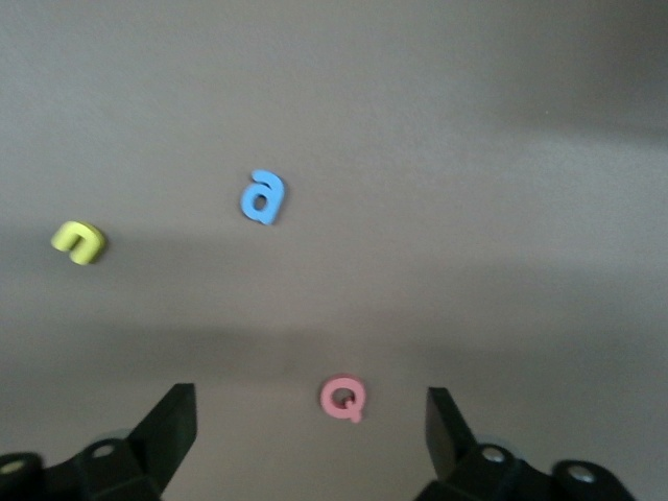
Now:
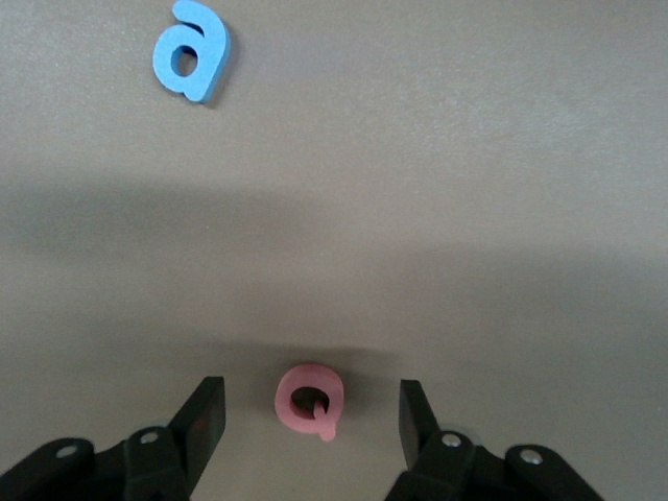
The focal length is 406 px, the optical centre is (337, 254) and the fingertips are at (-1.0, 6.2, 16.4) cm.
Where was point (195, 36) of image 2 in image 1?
[265, 188]
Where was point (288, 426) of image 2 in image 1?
[330, 413]
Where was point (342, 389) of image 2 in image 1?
[365, 387]
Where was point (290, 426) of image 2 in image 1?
[331, 413]
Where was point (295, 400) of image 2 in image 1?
[333, 397]
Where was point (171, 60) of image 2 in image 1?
[251, 202]
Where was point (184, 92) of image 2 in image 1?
[259, 219]
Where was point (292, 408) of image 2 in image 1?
[331, 402]
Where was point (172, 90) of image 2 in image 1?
[252, 218]
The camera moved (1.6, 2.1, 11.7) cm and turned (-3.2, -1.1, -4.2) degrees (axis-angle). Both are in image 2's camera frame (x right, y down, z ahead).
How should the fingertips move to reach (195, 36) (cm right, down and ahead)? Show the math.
In image 1: (265, 188)
Lens distortion: small
With the camera's turn undone = (265, 188) rotated by (3.2, 1.1, 4.2) degrees = (278, 160)
Disparity in y = 160 - 36 = 124 px
Pixels from centre = 160 - 254 = -94 px
Depth = (focal length * move down - pixels from centre * move ahead) / disparity = (406 * 2.1 - (-94) * 11.7) / 124 = (852.6 - (-1099.8)) / 124 = 1952.4 / 124 = 15.7 cm
Right of the camera ~ -5.5 cm
Down from the camera ~ -8.6 cm
From the fingertips = (right, down, depth) - fingertips = (-5.5, -8.6, 15.7) - (-1.0, 6.2, 16.4) = (-4.5, -14.8, -0.7) cm
Between the fingers? no
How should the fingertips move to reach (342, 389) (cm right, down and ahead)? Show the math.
In image 1: (365, 387)
Lens distortion: small
With the camera's turn undone = (365, 387) rotated by (3.2, 1.1, 4.2) degrees = (363, 364)
Disparity in y = 364 - 389 = -25 px
Pixels from centre = 364 - 254 = 110 px
Depth = (focal length * move down - pixels from centre * move ahead) / disparity = (406 * 2.1 - 110 * 11.7) / (-25) = (852.6 - 1287) / (-25) = -434.4 / (-25) = 17.4 cm
Right of the camera = (x - centre x) * depth / focal length = (342 - 337) * 17.4 / 406 = 0.2 cm
Down from the camera = (y - centre y) * depth / focal length = (389 - 254) * 17.4 / 406 = 5.8 cm
From the fingertips = (right, down, depth) - fingertips = (0.2, 5.8, 17.4) - (-1.0, 6.2, 16.4) = (1.2, -0.4, 1.0) cm
Between the fingers? maybe
